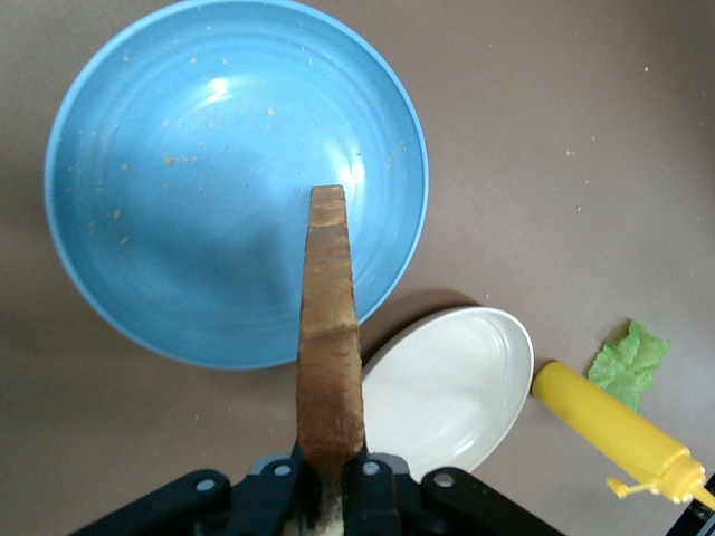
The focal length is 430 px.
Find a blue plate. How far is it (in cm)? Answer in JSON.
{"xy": [199, 127], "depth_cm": 21.2}
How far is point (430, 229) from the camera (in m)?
0.321
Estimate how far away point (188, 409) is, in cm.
28.6
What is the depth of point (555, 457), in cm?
56.0
